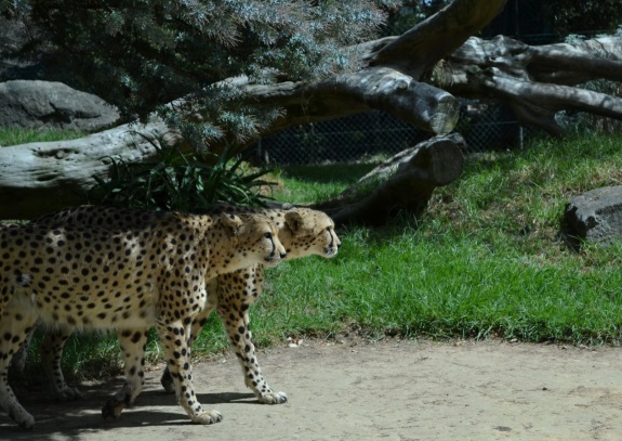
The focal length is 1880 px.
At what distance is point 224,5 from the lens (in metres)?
9.05

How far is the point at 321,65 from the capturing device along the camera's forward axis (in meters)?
10.8

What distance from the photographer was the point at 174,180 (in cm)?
1339

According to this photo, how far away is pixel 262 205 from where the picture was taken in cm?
1410

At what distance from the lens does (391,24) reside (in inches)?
1148

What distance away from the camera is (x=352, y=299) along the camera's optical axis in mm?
15390

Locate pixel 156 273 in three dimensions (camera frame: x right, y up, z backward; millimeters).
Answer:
(-911, -312, -11064)

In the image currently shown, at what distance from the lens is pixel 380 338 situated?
575 inches

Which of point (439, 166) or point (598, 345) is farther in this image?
point (439, 166)

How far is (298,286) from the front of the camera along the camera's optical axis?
16.1 m

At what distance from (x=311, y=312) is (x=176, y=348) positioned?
4.45 metres

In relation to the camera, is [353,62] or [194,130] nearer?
[194,130]

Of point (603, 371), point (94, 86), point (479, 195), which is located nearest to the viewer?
point (94, 86)

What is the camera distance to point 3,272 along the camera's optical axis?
10378 millimetres

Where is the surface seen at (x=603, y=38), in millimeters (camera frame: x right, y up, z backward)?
(3409, 2121, -21932)

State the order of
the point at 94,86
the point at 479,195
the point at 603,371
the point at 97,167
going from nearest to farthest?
the point at 94,86 < the point at 603,371 < the point at 97,167 < the point at 479,195

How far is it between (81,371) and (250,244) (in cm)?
277

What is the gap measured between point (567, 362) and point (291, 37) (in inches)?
163

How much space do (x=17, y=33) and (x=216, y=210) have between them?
175cm

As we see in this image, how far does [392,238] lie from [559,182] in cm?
200

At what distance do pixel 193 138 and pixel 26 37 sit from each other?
6.16 ft

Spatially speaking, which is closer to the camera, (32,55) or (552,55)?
(32,55)

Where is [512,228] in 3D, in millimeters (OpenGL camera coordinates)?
(1912, -72, -17856)
